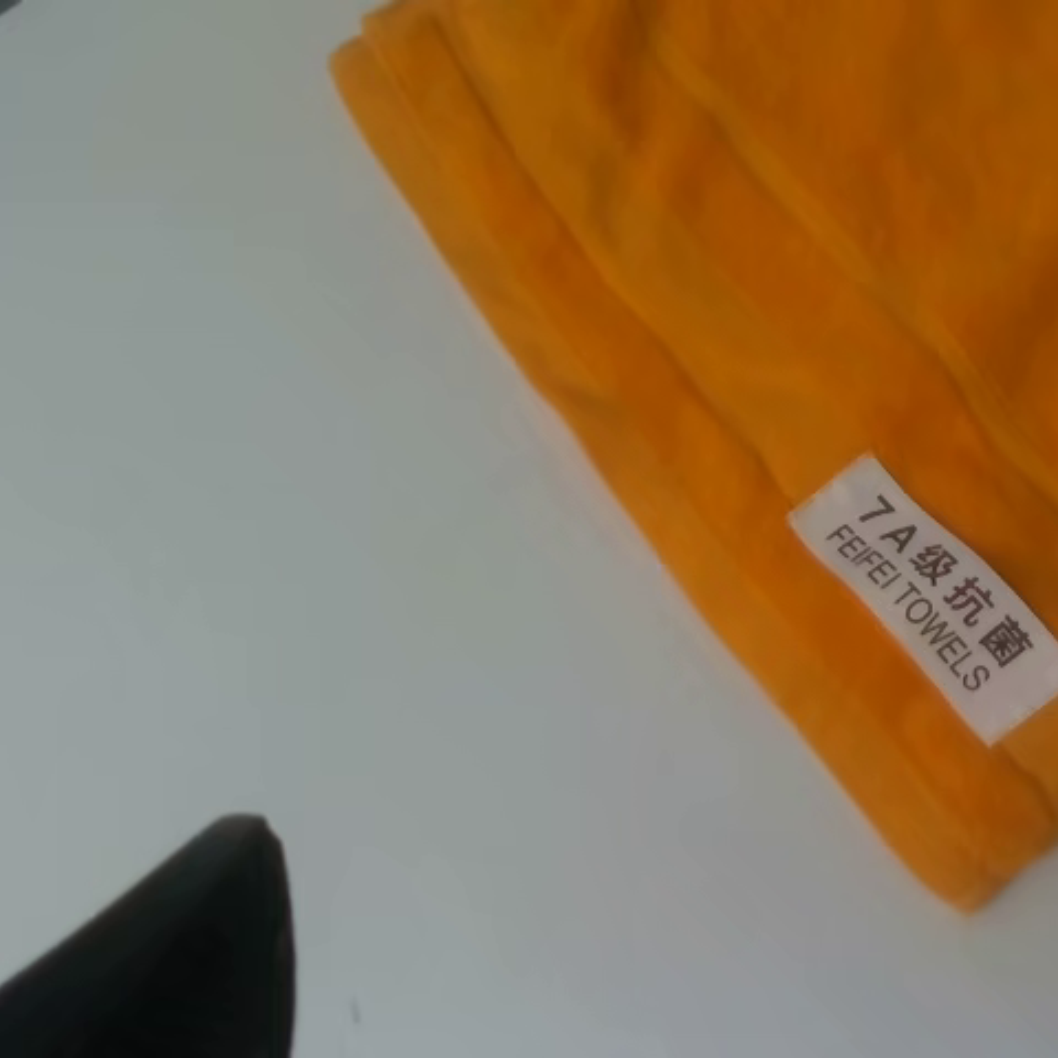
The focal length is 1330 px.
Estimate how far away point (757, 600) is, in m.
0.355
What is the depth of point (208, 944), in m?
0.103
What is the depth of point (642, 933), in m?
0.333
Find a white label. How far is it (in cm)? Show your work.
Position in the image: (933, 594)
Endpoints: (831, 481), (1037, 709)
Apparent span = sqrt((1037 - 831)^2 + (709 - 481)^2) = 307 px
Real span ≈ 7.9 cm
Depth = focal length * real span / apparent span = 1330 * 7.9 / 307 = 34.2 cm
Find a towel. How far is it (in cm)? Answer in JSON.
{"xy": [1017, 263], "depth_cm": 38.0}
